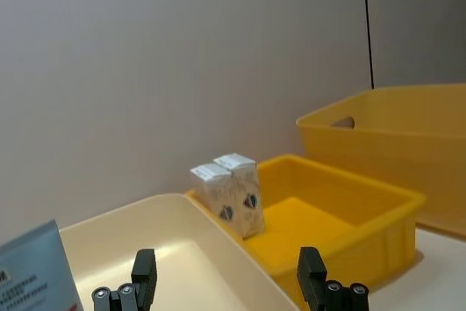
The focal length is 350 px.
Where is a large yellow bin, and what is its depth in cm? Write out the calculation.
Position in the image: (355, 218)
Endpoints: (266, 226), (405, 269)
Apparent size = √((405 − 266)² + (269 − 226)²) = 145 px
Actual size ≈ 18.2 cm
Depth = focal length × actual size ÷ apparent size = 350 × 18.2 ÷ 145 = 43.9 cm
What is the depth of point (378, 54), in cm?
57.2
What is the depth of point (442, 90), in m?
0.50
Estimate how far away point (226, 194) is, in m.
0.43
